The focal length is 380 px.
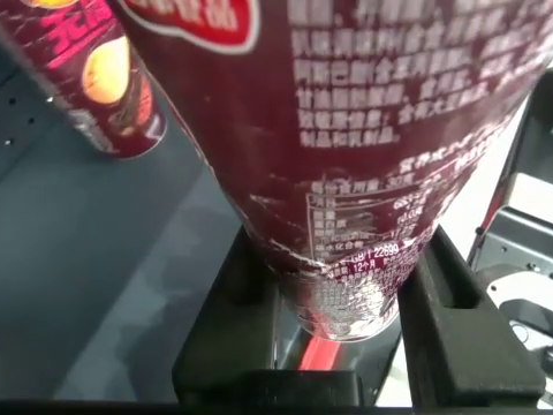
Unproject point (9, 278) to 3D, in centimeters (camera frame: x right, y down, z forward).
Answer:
(-19.0, 5.1, 28.1)

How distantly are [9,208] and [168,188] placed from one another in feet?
0.402

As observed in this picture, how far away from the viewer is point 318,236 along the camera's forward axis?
0.195ft

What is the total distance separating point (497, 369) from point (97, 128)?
305 millimetres

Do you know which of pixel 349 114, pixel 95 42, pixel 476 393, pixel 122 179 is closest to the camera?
pixel 349 114

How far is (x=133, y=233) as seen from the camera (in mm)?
293

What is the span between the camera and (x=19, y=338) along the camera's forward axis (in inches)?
10.23

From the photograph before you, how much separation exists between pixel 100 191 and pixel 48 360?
12.7 centimetres

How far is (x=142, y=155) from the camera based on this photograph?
13.01 inches

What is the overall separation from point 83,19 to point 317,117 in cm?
24.2

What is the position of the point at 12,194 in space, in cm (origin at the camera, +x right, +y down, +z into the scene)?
(-21.1, -1.0, 31.6)

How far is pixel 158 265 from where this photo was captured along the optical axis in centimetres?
27.9

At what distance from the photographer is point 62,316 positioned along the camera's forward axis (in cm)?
26.5

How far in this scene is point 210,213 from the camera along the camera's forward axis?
0.983 ft

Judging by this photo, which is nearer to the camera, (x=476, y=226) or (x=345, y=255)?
(x=345, y=255)

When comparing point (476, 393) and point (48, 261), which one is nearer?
point (476, 393)

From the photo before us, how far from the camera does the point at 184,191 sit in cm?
31.1

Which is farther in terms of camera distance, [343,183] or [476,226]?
[476,226]

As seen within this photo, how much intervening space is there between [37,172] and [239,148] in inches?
13.32

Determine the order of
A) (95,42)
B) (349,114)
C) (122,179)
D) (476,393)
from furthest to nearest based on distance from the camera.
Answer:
(122,179) > (95,42) > (476,393) > (349,114)

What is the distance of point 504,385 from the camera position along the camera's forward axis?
0.197ft

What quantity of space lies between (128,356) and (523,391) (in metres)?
0.243

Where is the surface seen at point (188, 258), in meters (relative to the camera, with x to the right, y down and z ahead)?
(-0.064, 0.038, 0.281)
